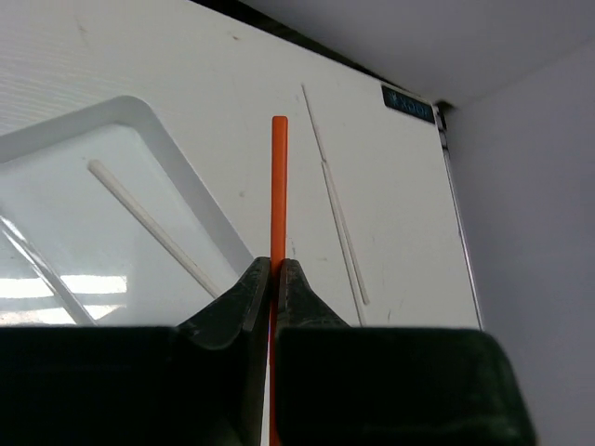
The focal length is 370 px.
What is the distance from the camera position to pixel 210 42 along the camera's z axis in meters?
0.325

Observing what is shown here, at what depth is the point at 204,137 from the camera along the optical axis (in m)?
0.298

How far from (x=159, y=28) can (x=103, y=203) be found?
0.526 feet

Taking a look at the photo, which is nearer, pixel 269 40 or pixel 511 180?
pixel 269 40

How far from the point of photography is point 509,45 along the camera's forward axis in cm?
46.3

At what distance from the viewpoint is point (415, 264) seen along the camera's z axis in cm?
41.6

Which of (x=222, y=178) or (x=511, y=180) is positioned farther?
(x=511, y=180)

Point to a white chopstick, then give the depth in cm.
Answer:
(149,221), 25.2 cm

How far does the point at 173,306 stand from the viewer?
0.815 ft

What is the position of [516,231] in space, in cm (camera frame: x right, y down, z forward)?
(30.6, 0.7, 49.0)

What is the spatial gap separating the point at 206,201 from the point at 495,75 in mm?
467

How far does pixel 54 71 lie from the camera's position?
0.243 m

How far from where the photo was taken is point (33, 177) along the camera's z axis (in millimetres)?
219

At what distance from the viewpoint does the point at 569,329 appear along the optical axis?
435 mm

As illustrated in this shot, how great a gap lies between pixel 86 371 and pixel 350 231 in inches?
13.57

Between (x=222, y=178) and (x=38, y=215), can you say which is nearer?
(x=38, y=215)

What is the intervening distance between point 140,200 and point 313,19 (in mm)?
299

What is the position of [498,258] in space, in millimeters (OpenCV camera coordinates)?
(288, 45, 501)
